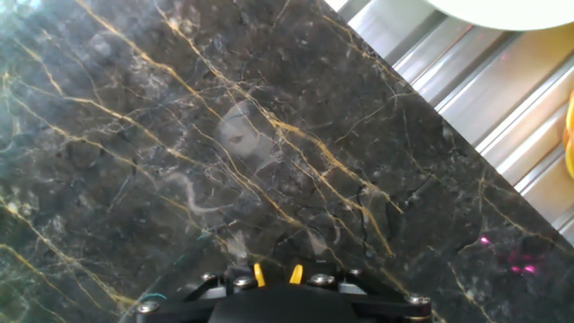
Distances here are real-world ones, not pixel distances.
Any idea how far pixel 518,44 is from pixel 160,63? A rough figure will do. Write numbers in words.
twenty-two centimetres

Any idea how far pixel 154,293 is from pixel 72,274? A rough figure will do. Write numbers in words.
five centimetres

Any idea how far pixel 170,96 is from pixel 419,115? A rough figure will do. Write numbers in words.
fifteen centimetres

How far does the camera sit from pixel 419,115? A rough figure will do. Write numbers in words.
twenty-five centimetres

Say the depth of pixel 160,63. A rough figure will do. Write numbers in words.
twenty-four centimetres

